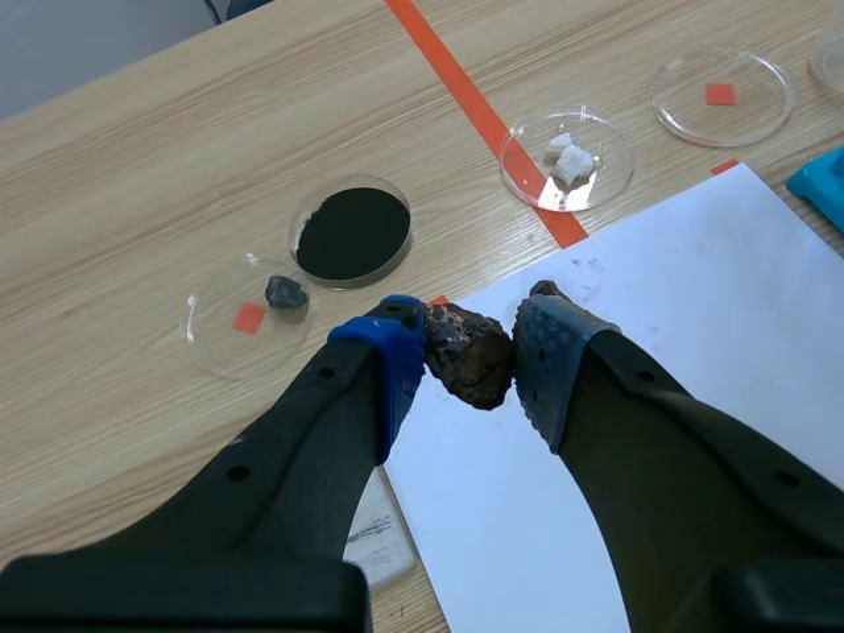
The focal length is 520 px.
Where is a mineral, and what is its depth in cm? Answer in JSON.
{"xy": [466, 344], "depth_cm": 14.4}
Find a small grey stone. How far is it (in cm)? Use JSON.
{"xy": [288, 293], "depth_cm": 34.0}
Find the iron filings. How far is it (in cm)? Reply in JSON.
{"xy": [354, 232], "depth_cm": 37.1}
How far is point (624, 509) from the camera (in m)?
0.104
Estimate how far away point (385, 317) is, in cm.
13.3
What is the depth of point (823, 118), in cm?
35.3
